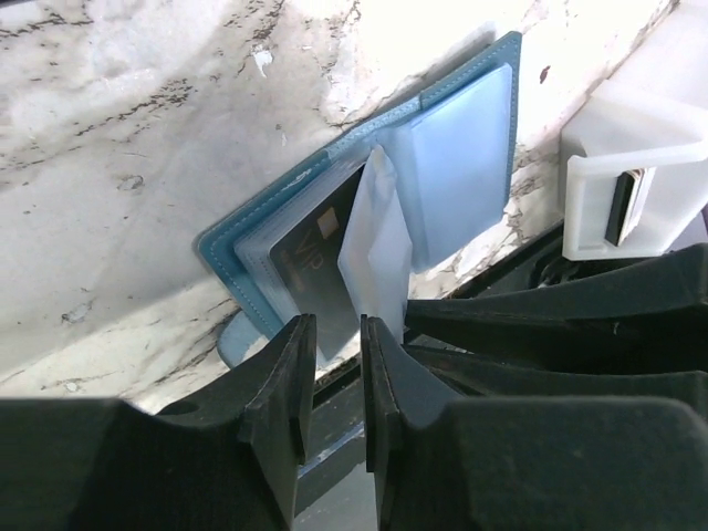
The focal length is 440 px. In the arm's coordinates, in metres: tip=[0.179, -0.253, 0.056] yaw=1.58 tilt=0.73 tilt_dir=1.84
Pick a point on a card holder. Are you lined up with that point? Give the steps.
Card holder: pixel (215, 243)
Where the gripper would land if lowered vertically: (293, 286)
Error right in the image ≈ -0.020 m
Error up in the image ≈ 0.022 m
Image right, in the arm's axes = (cos(yaw), sin(yaw)) = (cos(1.58), sin(1.58)) = (-0.009, 1.000)
Image up, in the arm's axes = (-sin(yaw), cos(yaw)) = (-1.000, -0.009)
Move = error right * image right + error up * image up = -0.020 * (-0.009, 1.000) + 0.022 * (-1.000, -0.009) = (-0.022, -0.020) m
Goal = tip + move = (0.179, -0.253) + (-0.022, -0.020) = (0.157, -0.273) m
Distance to move = sqrt((-0.022)^2 + (-0.020)^2) = 0.030 m
Lined up (within 0.02 m)? 0.030 >= 0.02, so no
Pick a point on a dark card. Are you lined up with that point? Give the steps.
Dark card: pixel (303, 257)
Where the gripper would land if lowered vertically: (293, 286)
Error right in the image ≈ 0.006 m
Error up in the image ≈ 0.012 m
Image right, in the arm's axes = (cos(yaw), sin(yaw)) = (cos(1.58), sin(1.58)) = (-0.009, 1.000)
Image up, in the arm's axes = (-sin(yaw), cos(yaw)) = (-1.000, -0.009)
Move = error right * image right + error up * image up = 0.006 * (-0.009, 1.000) + 0.012 * (-1.000, -0.009) = (-0.012, 0.006) m
Goal = tip + move = (0.179, -0.253) + (-0.012, 0.006) = (0.167, -0.247) m
Distance to move = sqrt((-0.012)^2 + 0.006^2) = 0.013 m
Lined up (within 0.02 m)? 0.013 < 0.02, so yes
